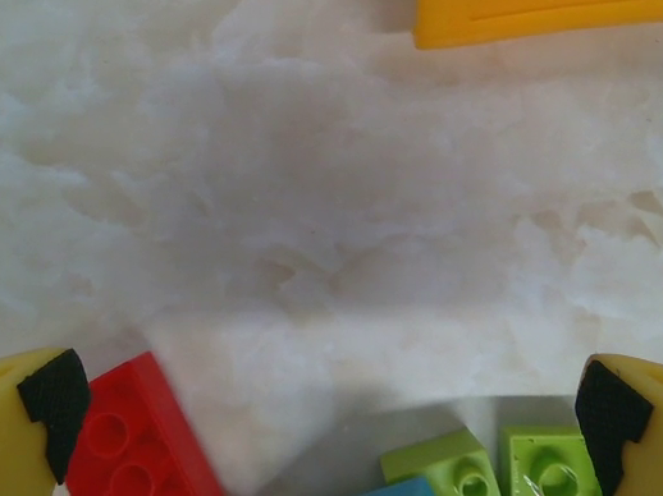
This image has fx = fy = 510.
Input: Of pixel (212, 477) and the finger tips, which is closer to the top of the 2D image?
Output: The finger tips are closer to the top edge than pixel (212, 477).
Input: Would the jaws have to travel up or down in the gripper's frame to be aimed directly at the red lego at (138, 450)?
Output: In the end effector's frame, pointing straight at the red lego at (138, 450) requires the gripper to move down.
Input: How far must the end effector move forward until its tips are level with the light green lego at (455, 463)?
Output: 0.03 m.
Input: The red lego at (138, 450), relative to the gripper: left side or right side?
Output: I'm going with left.
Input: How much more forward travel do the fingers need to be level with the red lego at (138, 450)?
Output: Looks like 0.03 m.
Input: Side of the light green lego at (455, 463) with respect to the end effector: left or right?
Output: I'd say right.
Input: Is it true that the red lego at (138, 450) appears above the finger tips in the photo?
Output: No.
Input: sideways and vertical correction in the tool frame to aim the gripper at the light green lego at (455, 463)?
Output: It's 0.04 m to the right and 0.06 m down in the gripper's frame.
